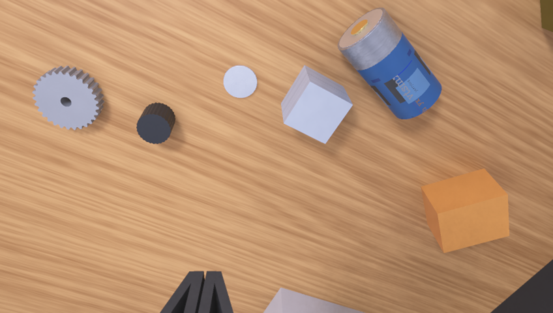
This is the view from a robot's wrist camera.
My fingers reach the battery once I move 0.086m to the right, 0.019m up and 0.141m forward.
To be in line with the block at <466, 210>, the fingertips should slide 0.155m to the right.
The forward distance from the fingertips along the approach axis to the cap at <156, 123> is 0.153m.
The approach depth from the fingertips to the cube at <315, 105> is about 0.143m.
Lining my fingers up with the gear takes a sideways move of 0.106m to the left.
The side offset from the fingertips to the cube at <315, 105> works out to 0.045m to the right.
